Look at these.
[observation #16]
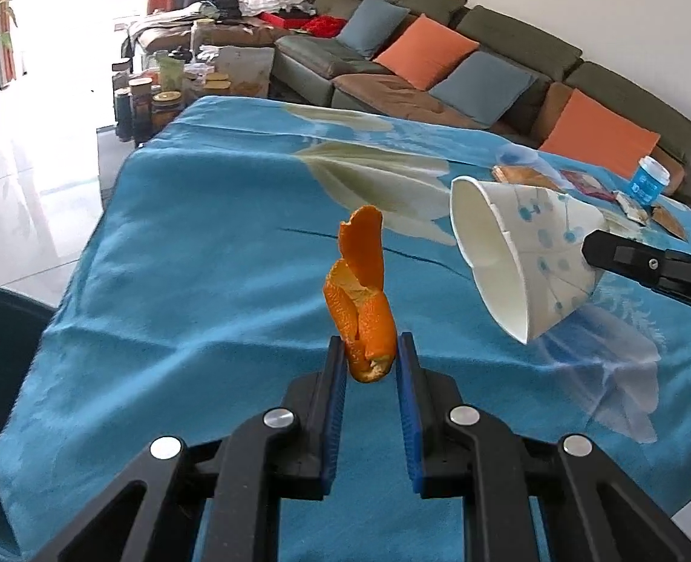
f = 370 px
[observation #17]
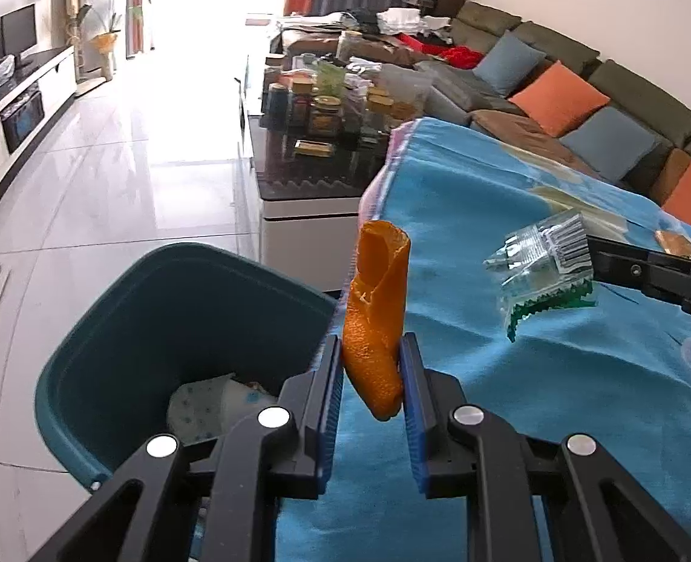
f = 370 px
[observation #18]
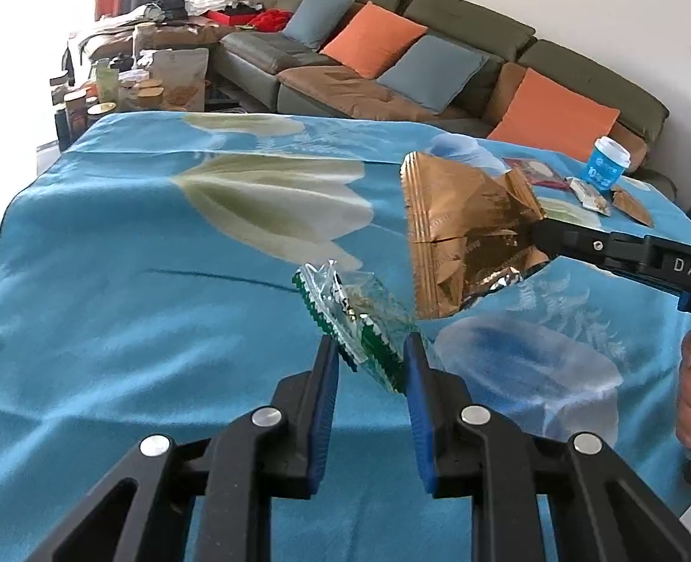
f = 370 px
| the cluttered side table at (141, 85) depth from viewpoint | 77.2 cm |
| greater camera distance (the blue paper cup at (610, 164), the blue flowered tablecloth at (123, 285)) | the blue paper cup |
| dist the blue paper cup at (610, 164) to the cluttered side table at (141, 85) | 104.1 cm |
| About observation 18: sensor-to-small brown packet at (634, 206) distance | 40.6 cm |
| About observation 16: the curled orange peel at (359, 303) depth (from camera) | 14.4 cm |
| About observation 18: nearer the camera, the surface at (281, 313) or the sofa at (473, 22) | the surface at (281, 313) |
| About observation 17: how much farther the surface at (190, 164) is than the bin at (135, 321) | 129.6 cm |
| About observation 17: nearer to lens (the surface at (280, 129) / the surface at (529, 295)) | the surface at (529, 295) |
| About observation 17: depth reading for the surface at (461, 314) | 20.9 cm |
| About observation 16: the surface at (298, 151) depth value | 31.2 cm |
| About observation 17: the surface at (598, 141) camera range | 132.5 cm |
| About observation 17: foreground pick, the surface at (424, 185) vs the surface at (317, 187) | the surface at (424, 185) |
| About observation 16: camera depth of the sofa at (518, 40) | 140.0 cm |
